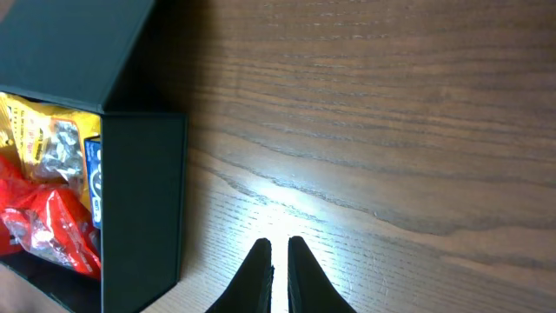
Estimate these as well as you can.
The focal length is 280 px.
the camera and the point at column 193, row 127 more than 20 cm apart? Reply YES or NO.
YES

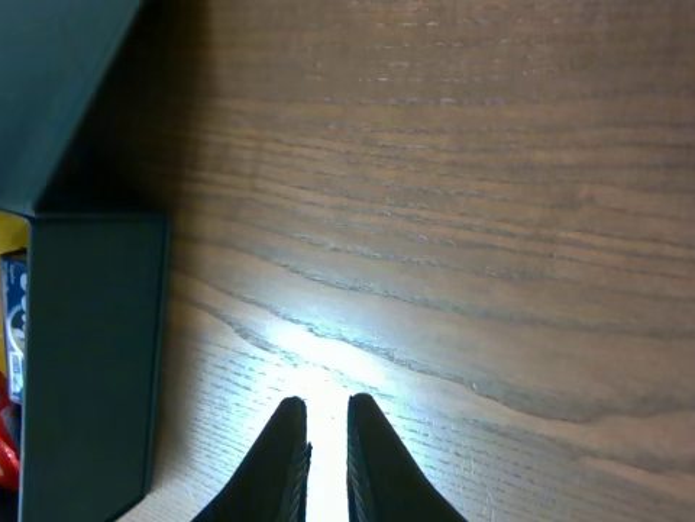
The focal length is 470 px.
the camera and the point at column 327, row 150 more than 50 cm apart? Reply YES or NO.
NO

